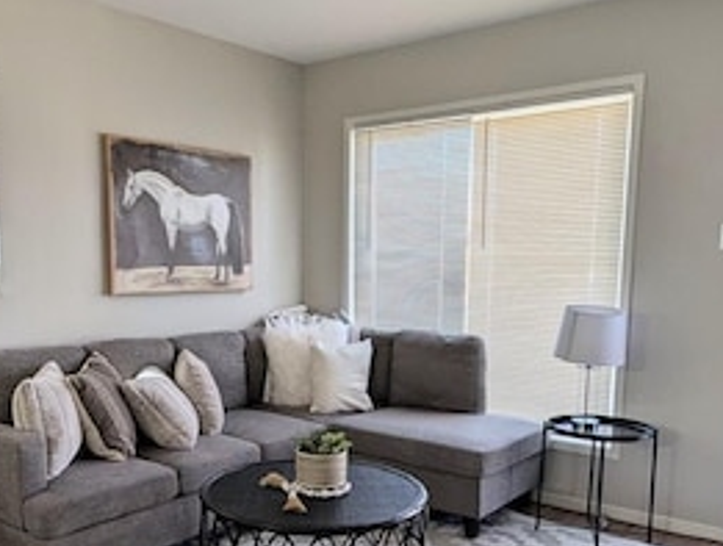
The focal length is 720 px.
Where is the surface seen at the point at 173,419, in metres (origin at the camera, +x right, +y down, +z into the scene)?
(-0.86, 0.67, 3.09)

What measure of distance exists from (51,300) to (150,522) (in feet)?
3.96

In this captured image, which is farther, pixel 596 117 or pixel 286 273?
pixel 286 273

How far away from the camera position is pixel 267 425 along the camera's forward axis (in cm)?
358

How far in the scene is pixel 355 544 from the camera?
3030 millimetres

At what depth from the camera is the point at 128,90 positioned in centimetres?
363

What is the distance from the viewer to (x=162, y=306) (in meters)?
3.80

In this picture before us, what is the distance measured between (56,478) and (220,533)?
0.76 metres

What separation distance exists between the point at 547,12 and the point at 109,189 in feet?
7.74

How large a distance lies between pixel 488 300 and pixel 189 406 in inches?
71.3

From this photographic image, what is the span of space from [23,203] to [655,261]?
2.96 m

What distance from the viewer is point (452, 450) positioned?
3.27 m

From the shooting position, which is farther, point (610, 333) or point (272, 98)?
point (272, 98)

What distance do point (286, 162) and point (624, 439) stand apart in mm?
2588

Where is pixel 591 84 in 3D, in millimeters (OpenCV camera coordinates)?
(1070, -880, 3785)

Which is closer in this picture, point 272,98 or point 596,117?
point 596,117

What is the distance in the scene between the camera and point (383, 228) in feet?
14.8

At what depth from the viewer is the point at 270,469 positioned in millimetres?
2733

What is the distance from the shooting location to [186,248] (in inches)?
154

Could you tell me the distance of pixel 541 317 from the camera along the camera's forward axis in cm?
398

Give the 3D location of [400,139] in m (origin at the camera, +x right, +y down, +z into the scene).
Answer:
(0.19, -0.76, 4.45)
